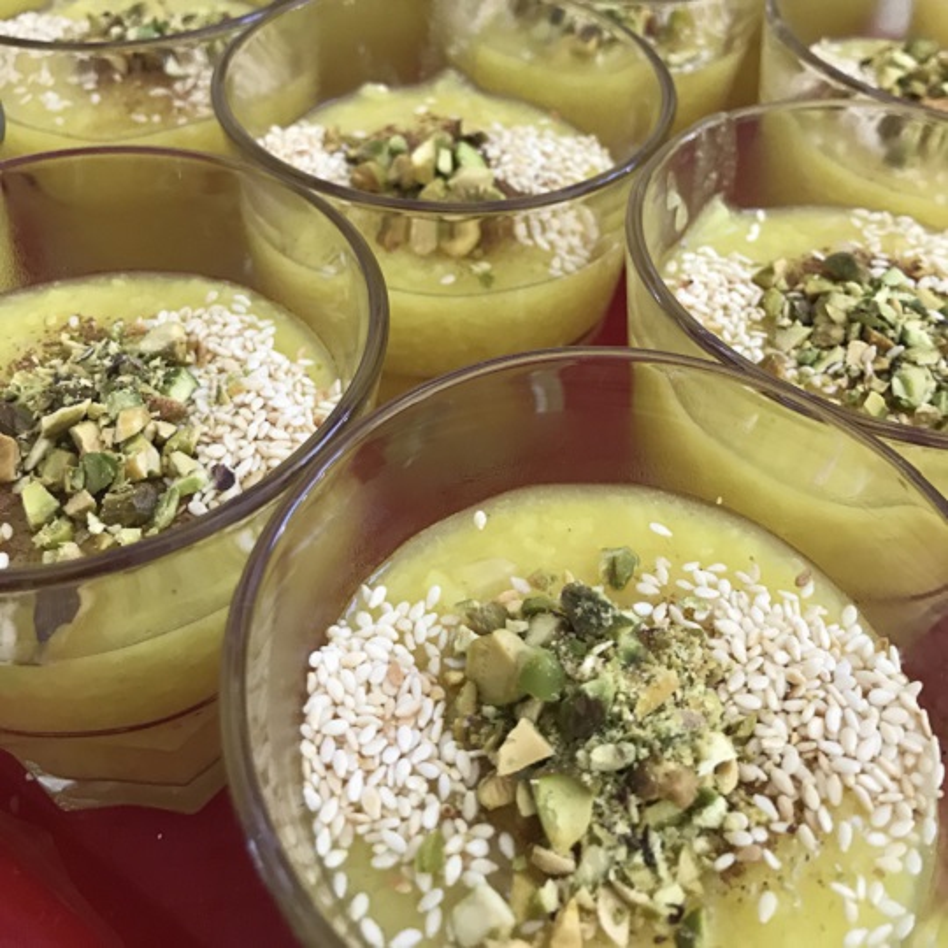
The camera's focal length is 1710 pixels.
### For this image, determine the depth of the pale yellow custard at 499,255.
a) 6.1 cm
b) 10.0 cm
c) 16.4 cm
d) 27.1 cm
d) 27.1 cm

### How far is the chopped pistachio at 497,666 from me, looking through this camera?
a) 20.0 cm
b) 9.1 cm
a) 20.0 cm

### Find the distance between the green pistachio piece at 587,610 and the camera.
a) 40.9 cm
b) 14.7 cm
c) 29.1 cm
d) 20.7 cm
d) 20.7 cm

